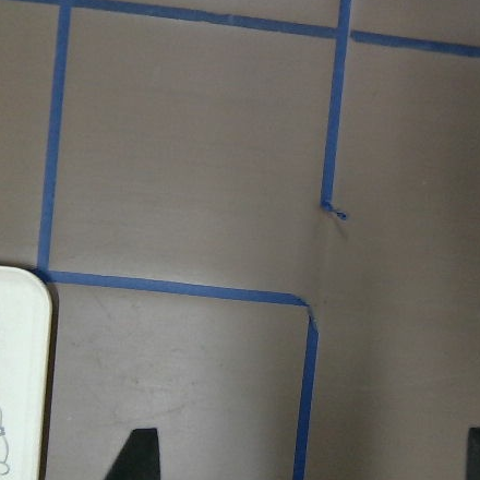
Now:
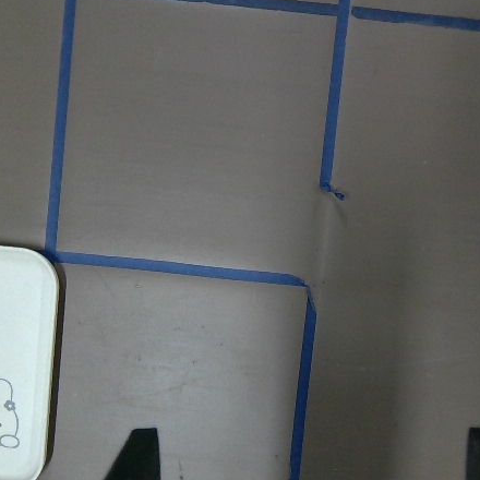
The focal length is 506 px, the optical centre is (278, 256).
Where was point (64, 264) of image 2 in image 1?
[58, 284]
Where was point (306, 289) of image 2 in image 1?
[307, 309]
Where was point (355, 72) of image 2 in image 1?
[355, 93]
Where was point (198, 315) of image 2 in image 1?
[197, 336]
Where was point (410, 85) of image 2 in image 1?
[409, 106]
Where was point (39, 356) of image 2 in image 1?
[32, 379]
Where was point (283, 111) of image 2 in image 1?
[284, 131]
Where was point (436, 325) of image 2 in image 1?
[436, 344]
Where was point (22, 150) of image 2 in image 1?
[16, 166]
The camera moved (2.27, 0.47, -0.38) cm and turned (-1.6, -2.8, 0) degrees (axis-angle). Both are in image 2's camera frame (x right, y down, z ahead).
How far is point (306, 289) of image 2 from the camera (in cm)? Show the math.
In image 1: (307, 309)
Lens distortion: small
With the camera's turn undone = (307, 309) rotated by (1.6, 2.8, 0) degrees = (332, 295)
Disparity in x = 332 - 306 = 26 px
Pixels from centre = 332 - 278 = 54 px
Depth = (focal length * move right - pixels from centre * move ahead) / disparity = (506 * 2.27 - 54 * (-0.38)) / 26 = (1148.62 - (-20.52)) / 26 = 1169.14 / 26 = 45.0 cm
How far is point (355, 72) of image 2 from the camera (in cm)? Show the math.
In image 1: (355, 93)
Lens distortion: small
With the camera's turn undone = (355, 93) rotated by (1.6, 2.8, 0) degrees = (381, 76)
Disparity in x = 381 - 355 = 26 px
Pixels from centre = 381 - 278 = 103 px
Depth = (focal length * move right - pixels from centre * move ahead) / disparity = (506 * 2.27 - 103 * (-0.38)) / 26 = (1148.62 - (-39.14)) / 26 = 1187.76 / 26 = 45.7 cm
